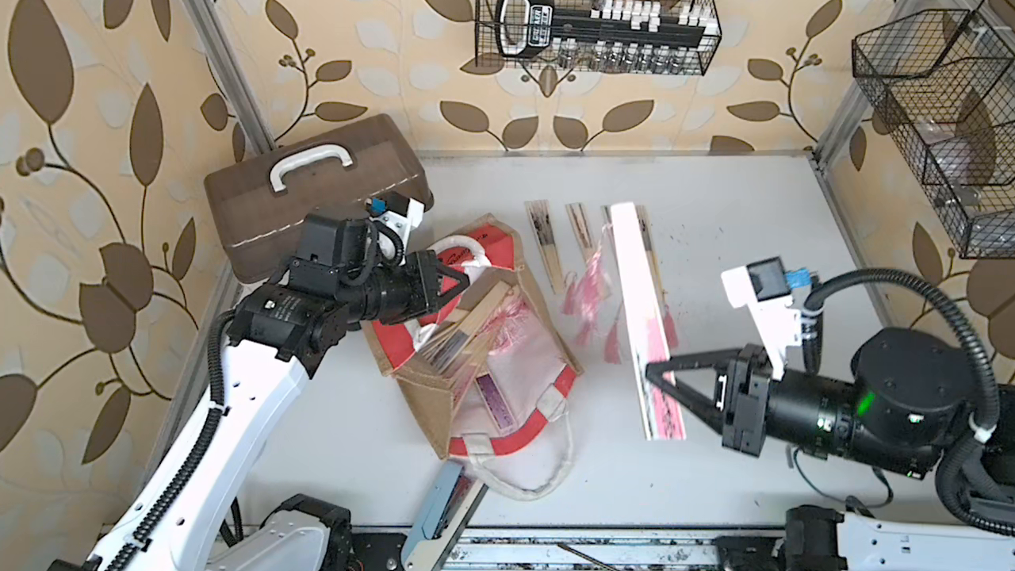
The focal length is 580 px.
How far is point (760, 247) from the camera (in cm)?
108.4
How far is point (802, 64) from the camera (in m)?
1.09
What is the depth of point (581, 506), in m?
0.81
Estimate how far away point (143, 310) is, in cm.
87.3
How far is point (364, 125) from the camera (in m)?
0.98
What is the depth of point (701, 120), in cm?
119.5
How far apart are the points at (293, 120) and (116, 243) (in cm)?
46.9
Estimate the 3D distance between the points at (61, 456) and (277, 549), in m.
0.36
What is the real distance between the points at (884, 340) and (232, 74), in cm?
109.1
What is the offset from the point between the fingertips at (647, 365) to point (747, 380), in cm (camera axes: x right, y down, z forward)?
5.3, -1.2, -8.8
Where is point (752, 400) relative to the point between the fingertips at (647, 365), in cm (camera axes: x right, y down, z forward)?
5.6, 0.3, -9.1
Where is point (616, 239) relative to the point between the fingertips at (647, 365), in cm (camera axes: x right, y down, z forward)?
-2.6, -11.1, 0.7
